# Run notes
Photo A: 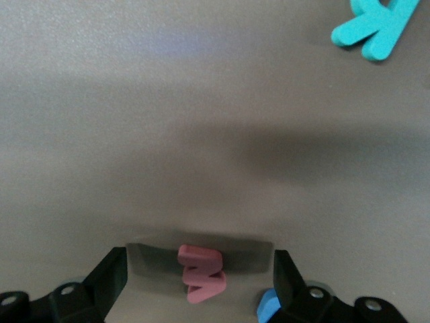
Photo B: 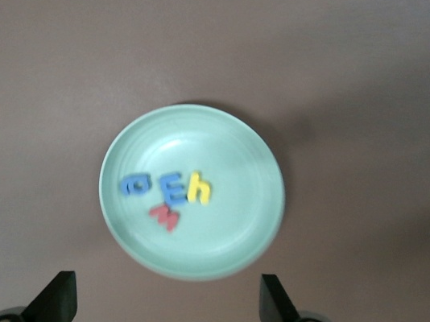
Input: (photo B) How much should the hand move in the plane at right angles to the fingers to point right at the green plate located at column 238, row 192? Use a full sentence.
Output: 0.066 m to the right and 0.022 m up should do it.
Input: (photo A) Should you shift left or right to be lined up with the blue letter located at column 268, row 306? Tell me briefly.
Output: I'm going with right.
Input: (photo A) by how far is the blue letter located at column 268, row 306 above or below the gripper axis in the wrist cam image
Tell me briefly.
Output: About 0.021 m down.
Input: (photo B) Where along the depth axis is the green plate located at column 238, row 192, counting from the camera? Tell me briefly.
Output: Approximately 0.348 m.
